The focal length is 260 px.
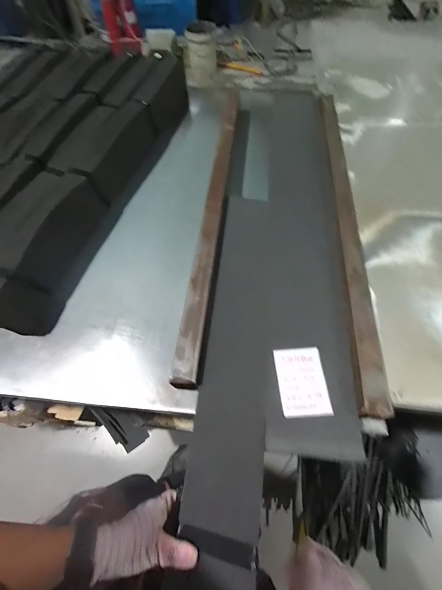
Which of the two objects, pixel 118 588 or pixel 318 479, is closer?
pixel 118 588

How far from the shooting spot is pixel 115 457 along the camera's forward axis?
114.4 cm

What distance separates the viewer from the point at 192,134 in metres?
0.819

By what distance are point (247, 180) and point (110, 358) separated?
0.607 m

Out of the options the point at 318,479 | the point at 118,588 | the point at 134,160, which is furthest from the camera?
the point at 318,479

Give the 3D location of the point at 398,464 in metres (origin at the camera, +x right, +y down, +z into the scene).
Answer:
(0.748, 0.716, 1.106)

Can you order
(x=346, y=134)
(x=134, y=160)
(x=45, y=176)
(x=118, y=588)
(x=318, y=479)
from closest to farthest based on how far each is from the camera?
(x=118, y=588) → (x=45, y=176) → (x=134, y=160) → (x=346, y=134) → (x=318, y=479)

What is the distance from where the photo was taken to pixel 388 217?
0.655 metres

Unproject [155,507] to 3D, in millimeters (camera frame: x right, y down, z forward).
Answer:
(-91, 296, 365)

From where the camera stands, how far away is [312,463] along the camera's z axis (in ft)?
3.212

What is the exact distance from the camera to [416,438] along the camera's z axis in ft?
3.559

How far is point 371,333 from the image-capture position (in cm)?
44.8

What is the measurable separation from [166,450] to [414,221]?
125.0cm

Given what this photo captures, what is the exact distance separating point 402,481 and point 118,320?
4.227 ft

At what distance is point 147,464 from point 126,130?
1.259m

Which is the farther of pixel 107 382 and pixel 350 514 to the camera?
pixel 350 514

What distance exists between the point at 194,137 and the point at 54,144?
387 millimetres

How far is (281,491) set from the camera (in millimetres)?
1047

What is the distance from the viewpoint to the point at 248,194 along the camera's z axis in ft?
2.499

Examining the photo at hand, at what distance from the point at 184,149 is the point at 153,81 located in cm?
25.9

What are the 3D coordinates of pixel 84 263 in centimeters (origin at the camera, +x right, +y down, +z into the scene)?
(-31.4, -7.4, 60.3)

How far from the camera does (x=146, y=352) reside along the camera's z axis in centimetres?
52.0
